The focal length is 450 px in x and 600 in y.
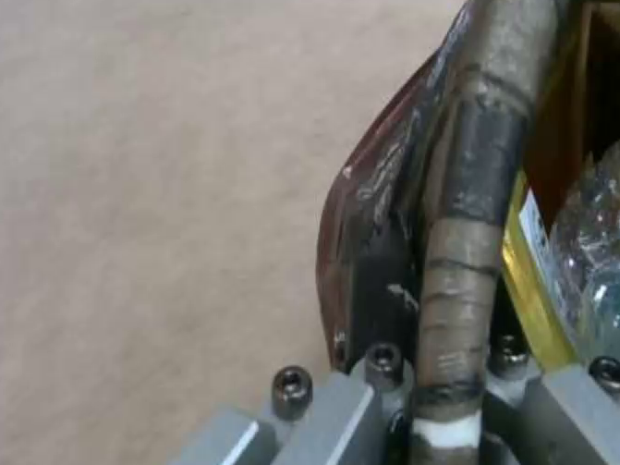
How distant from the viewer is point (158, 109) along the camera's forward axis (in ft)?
1.842

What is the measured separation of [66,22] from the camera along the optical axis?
664 millimetres

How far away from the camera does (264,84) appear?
56.9 centimetres

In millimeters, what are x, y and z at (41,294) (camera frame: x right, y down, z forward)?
(-250, 44, 446)

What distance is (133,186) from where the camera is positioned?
502 mm

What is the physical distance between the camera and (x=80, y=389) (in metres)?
0.398

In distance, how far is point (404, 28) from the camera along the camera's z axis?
1.993 ft

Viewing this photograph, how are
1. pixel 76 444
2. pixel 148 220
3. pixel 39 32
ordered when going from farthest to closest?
pixel 39 32 → pixel 148 220 → pixel 76 444

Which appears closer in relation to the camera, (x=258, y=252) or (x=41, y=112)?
(x=258, y=252)

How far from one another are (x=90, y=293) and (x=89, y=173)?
124 mm

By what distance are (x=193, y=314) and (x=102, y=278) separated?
98 mm

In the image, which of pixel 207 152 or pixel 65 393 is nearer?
pixel 65 393

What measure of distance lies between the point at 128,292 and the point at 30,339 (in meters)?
0.086

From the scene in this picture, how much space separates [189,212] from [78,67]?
0.266 meters

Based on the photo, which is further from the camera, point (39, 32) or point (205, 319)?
point (39, 32)

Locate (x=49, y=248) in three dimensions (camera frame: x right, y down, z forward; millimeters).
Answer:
(-256, 12, 471)

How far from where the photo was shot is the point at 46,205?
19.69 inches

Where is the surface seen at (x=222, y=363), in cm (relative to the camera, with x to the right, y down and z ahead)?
(-7.5, 8.6, 39.7)

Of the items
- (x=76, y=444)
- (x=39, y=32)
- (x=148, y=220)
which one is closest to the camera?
(x=76, y=444)

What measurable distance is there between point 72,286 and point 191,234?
0.114 meters

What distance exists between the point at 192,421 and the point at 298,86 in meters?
0.323

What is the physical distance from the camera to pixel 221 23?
63.6 cm

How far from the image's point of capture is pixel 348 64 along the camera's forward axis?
0.580m
